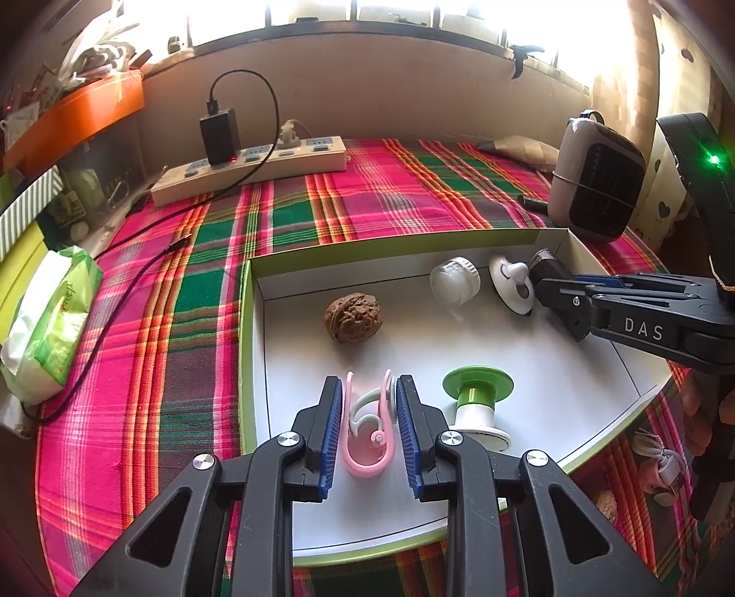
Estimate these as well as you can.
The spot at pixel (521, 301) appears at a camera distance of 6.2 in.
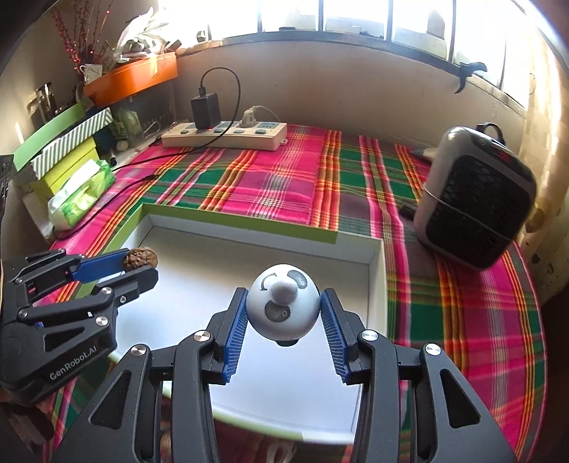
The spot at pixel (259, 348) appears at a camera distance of 5.6 in.
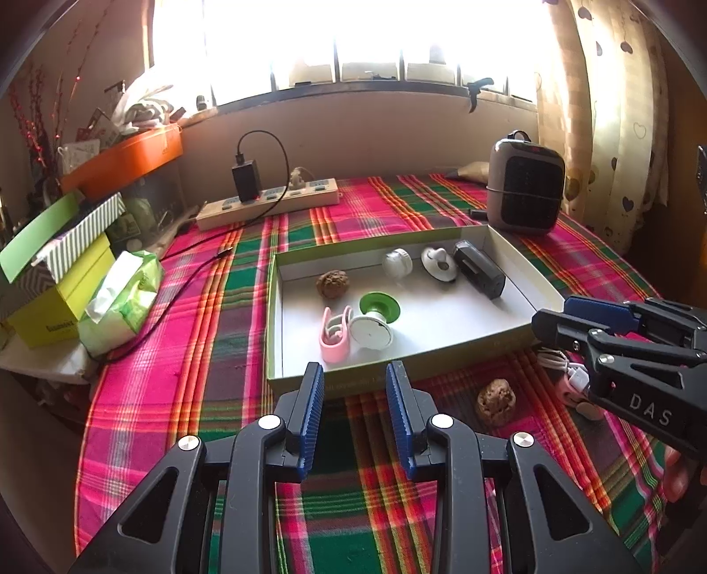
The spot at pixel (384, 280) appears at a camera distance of 10.6 in.
